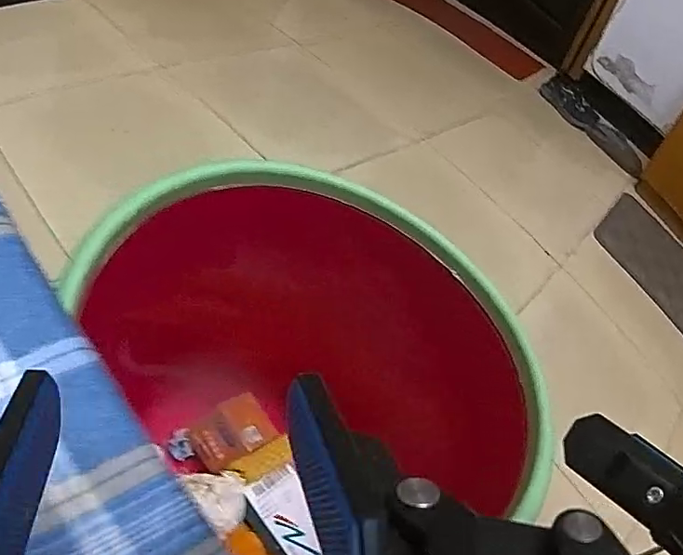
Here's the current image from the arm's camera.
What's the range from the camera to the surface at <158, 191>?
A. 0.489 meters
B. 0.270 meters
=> B
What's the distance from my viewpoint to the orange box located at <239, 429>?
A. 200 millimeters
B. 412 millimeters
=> B
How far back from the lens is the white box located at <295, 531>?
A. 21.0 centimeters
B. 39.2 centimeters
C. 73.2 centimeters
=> B
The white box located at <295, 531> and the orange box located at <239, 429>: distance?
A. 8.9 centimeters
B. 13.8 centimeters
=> A
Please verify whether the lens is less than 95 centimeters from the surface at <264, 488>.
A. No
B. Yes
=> B
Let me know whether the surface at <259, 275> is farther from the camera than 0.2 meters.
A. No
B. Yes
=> B
